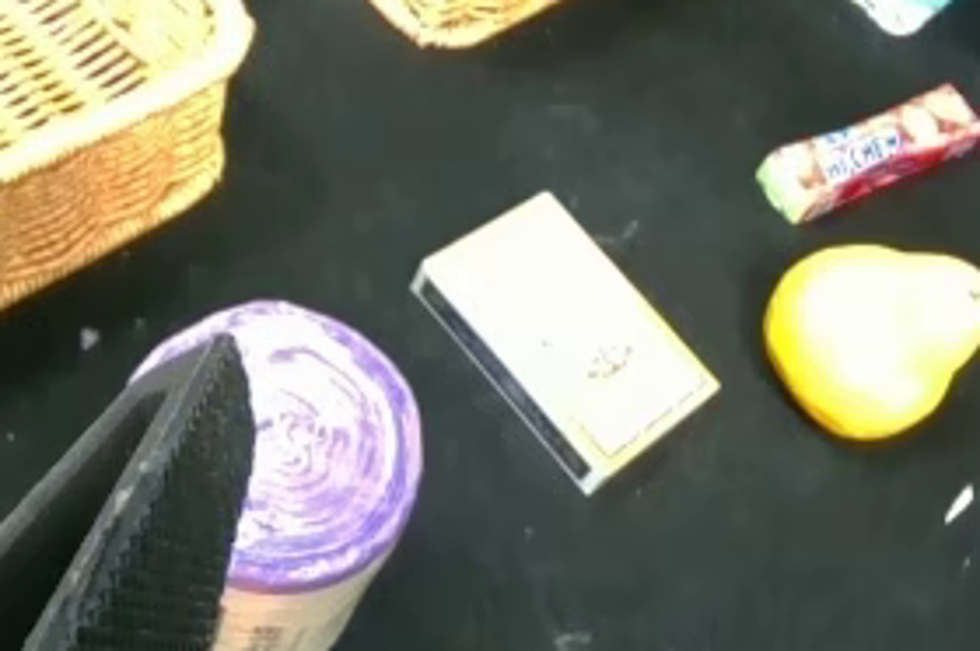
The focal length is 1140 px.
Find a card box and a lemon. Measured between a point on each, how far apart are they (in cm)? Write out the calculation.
Card box: pixel (568, 341), depth ≈ 38.6 cm
Lemon: pixel (873, 341), depth ≈ 40.0 cm
Gap in the image plane ≈ 10.7 cm
Depth gap = 40.0 - 38.6 = 1.4 cm
Straight-line distance = √(gap in the image plane² + depth gap²) = √(10.7² + 1.4²) = 10.8 cm
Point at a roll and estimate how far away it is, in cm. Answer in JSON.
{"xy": [295, 488], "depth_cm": 22.8}
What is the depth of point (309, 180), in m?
0.399
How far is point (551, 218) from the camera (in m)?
0.406
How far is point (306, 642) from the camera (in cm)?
27.3
